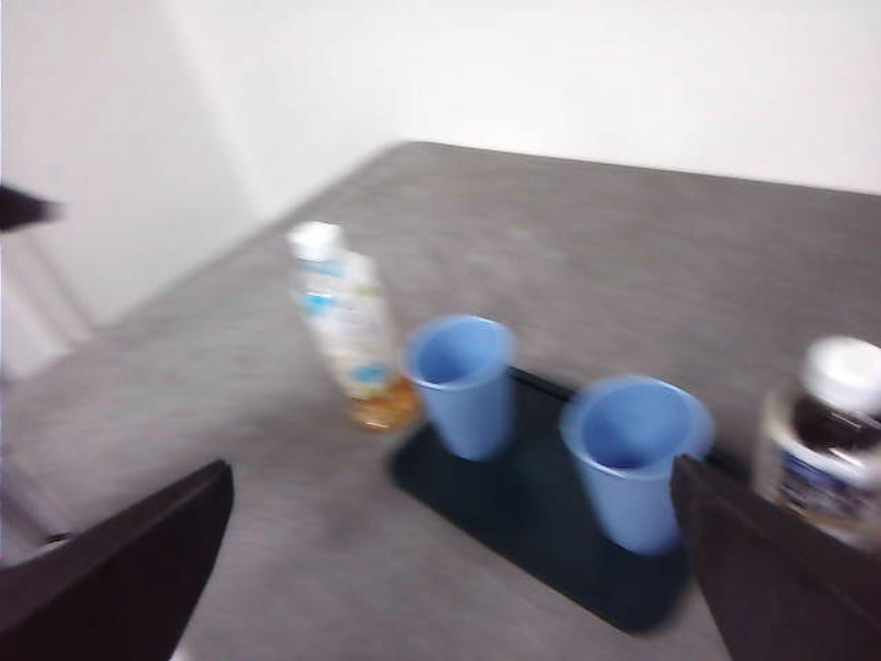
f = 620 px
The tray @ 521,503 won't move. To reach it, does the bottle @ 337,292 go up or down in the image? down
To end up at the tray @ 521,503, should the bottle be nudged left or right? right
Can you tell me whether moving the gripper 40 centimeters forward would leave its fingertips short of the tray @ 521,503? No
